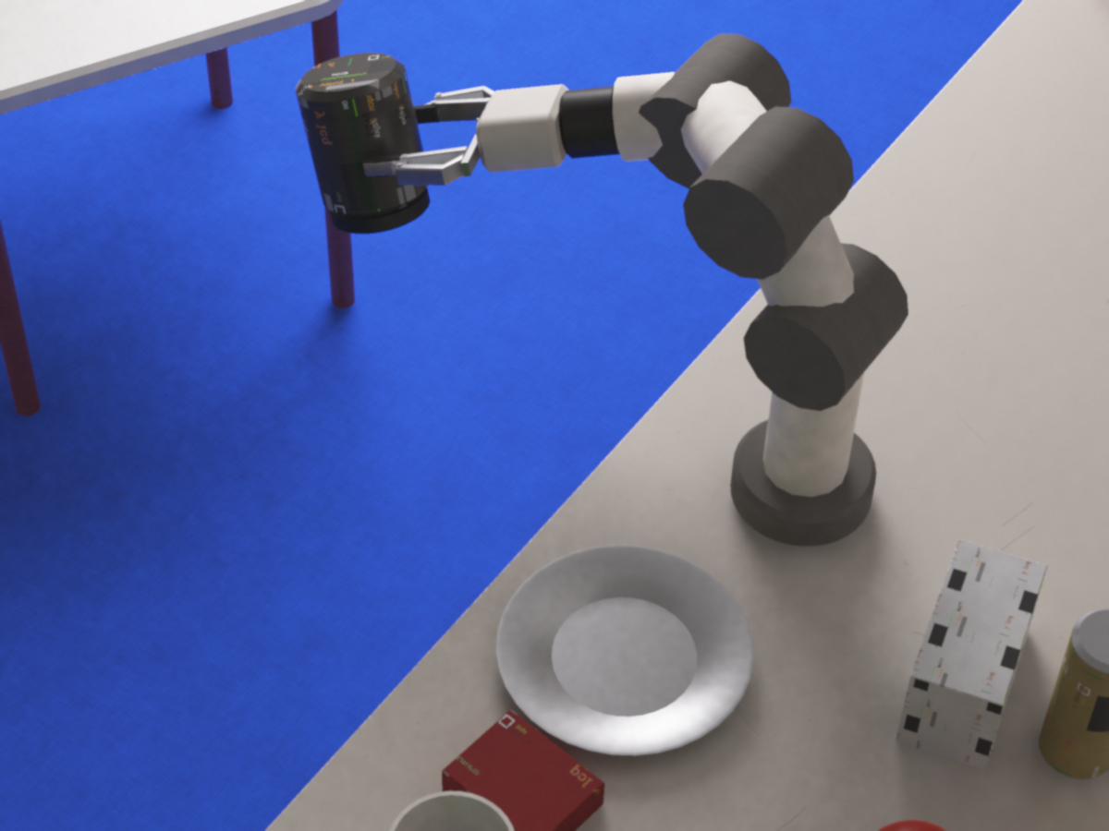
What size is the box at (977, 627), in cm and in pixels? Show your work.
Physical size: about 14.8 cm
Edge pixels: (938, 754), (1001, 552)
Size in the image = sqrt((1001 - 938)^2 + (754 - 552)^2) = 212 px
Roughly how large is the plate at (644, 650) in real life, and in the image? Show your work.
Physical size: about 18.2 cm
Edge pixels: (496, 650), (752, 650)
Size in the image = 752 - 496 = 256 px
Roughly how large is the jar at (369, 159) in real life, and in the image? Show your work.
Physical size: about 13.8 cm
Edge pixels: (344, 55), (387, 230)
Size in the image = sqrt((387 - 344)^2 + (230 - 55)^2) = 180 px
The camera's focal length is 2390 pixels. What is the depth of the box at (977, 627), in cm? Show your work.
Depth = focal length * physical size / size in the image = 2390 * 14.8 / 212 = 166.8 cm
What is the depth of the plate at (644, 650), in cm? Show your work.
Depth = focal length * physical size / size in the image = 2390 * 18.2 / 256 = 169.9 cm
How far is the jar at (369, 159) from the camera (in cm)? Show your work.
Depth = focal length * physical size / size in the image = 2390 * 13.8 / 180 = 183.2 cm
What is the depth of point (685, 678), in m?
1.699
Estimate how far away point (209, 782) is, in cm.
234.2
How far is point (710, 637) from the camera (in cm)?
171.7
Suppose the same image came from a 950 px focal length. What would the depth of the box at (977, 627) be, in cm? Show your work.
Depth = focal length * physical size / size in the image = 950 * 14.8 / 212 = 66.3 cm
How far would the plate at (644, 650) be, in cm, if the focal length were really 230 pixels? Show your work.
Depth = focal length * physical size / size in the image = 230 * 18.2 / 256 = 16.4 cm
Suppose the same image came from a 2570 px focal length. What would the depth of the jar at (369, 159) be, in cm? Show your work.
Depth = focal length * physical size / size in the image = 2570 * 13.8 / 180 = 197.0 cm
